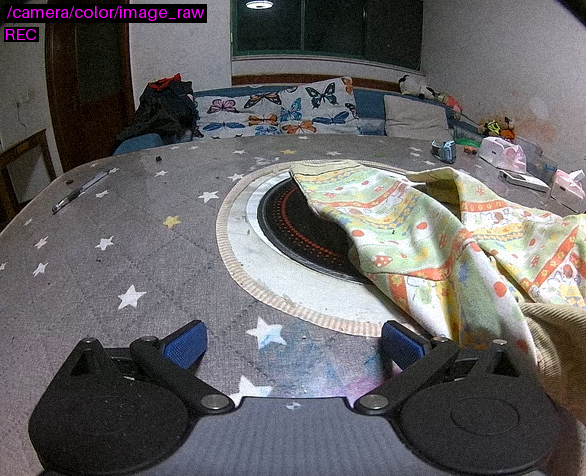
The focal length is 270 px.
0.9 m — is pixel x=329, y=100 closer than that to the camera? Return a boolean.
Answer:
False
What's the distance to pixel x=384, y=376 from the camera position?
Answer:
Around 0.14 m
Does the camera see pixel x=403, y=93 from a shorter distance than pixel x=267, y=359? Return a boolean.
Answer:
False
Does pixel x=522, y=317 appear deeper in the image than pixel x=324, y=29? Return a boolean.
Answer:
False
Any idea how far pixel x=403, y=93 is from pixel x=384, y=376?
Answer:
Around 2.53 m
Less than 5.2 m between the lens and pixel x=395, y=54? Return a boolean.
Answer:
True
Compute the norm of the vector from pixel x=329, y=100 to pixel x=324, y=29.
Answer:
Around 1.27 m
